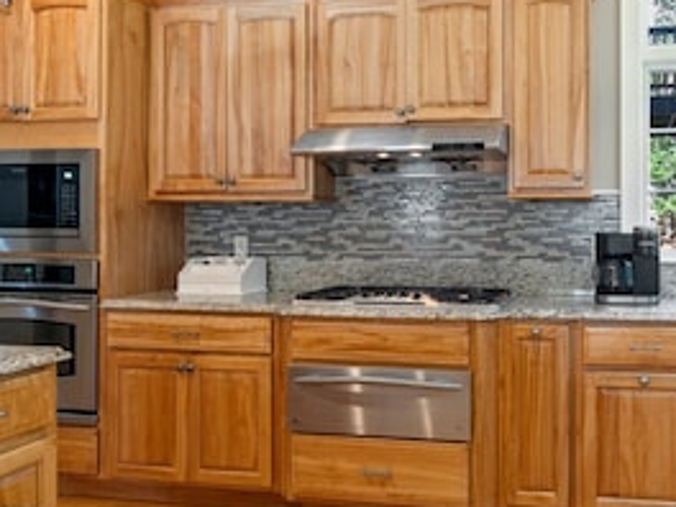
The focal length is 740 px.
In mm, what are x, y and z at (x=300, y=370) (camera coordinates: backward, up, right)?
(-3156, -474, -121)

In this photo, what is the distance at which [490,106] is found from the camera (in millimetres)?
3127

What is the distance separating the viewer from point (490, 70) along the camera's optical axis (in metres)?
3.12

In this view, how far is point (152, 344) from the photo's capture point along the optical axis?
348 cm

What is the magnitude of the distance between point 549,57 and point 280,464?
81.1 inches

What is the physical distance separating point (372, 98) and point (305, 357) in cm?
117

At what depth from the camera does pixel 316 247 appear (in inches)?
150

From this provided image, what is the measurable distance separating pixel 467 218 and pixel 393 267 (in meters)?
0.44

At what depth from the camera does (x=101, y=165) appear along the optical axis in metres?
3.61

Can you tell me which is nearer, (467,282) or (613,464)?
(613,464)

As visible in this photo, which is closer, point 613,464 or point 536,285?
point 613,464

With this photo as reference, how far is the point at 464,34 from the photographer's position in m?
3.16

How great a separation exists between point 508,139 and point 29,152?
7.16 feet

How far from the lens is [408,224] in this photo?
3.60m

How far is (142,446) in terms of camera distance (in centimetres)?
351

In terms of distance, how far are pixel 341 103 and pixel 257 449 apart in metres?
1.54

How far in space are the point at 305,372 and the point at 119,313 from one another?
927 mm

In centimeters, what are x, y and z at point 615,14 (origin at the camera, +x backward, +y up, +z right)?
(-319, 112, 129)

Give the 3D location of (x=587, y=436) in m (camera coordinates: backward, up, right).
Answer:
(-2.74, -0.71, 0.97)

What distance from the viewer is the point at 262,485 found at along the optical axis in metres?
3.28

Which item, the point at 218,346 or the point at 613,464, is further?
the point at 218,346
